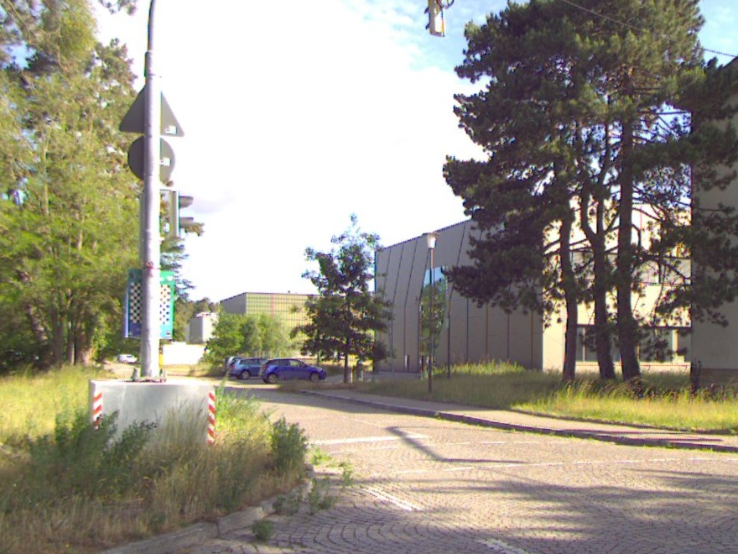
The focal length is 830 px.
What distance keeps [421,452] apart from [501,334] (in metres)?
38.0

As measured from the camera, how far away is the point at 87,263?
3659cm

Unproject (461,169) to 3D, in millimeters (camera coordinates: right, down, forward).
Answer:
(3656, -3958, 32402)

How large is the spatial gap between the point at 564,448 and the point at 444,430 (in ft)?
10.5

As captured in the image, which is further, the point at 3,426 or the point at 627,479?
the point at 3,426

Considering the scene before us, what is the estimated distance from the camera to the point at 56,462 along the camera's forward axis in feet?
27.4

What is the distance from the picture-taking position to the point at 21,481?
756 cm

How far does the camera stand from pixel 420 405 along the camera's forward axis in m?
23.2

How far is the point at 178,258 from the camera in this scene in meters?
39.5

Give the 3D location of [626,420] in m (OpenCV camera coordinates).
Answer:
(5.60, 2.99, 17.51)

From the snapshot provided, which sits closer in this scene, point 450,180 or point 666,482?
point 666,482

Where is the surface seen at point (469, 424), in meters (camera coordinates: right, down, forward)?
(2.06, 2.91, 16.69)

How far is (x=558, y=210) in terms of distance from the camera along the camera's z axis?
2839cm

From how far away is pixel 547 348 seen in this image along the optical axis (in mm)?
45385

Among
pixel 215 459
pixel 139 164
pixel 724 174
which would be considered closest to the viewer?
pixel 215 459

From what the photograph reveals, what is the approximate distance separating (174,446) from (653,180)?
113 feet

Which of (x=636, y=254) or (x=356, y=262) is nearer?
(x=636, y=254)

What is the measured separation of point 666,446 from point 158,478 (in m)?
8.71

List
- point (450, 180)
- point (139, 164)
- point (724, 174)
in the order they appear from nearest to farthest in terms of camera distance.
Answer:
point (139, 164) → point (724, 174) → point (450, 180)

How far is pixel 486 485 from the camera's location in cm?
908

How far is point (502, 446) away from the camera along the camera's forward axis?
41.4ft

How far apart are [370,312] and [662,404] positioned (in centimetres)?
2053

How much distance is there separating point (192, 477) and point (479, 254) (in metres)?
26.8
